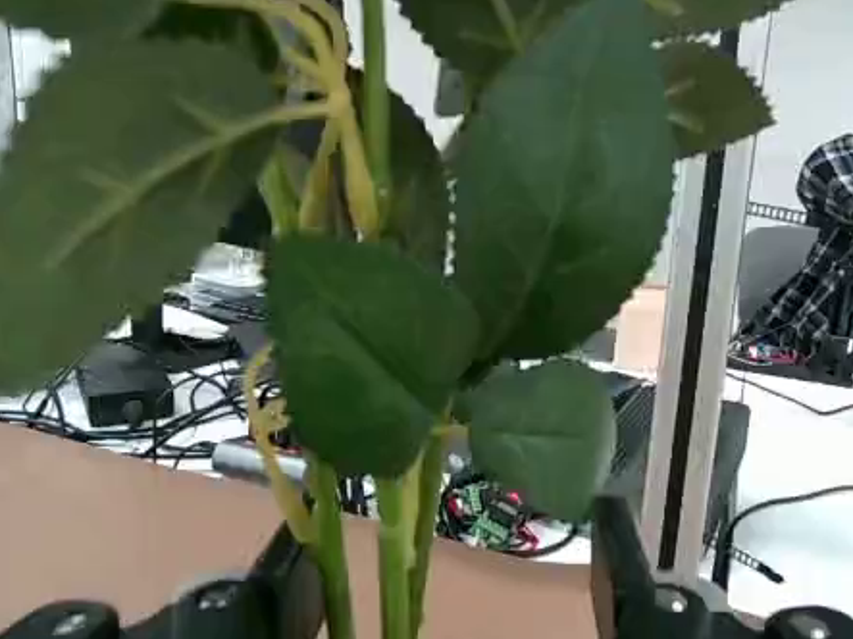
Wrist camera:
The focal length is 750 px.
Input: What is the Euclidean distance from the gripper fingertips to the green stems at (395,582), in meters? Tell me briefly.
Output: 0.032 m away.
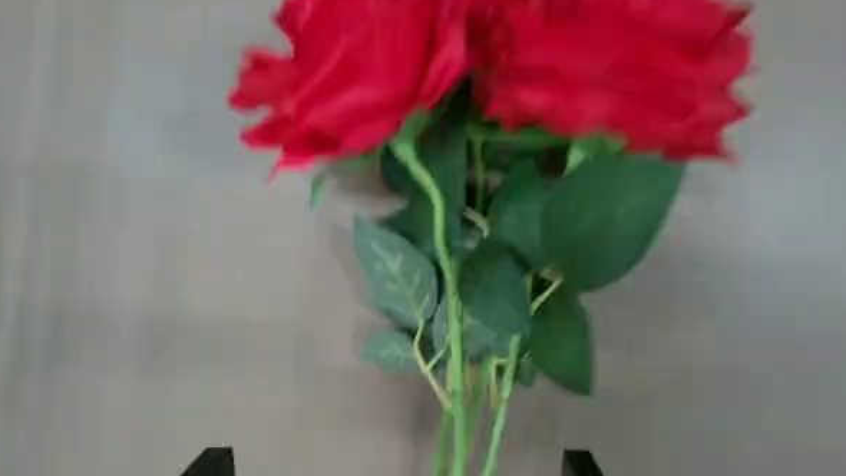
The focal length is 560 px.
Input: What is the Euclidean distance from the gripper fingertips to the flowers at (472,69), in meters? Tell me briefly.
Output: 0.131 m away.
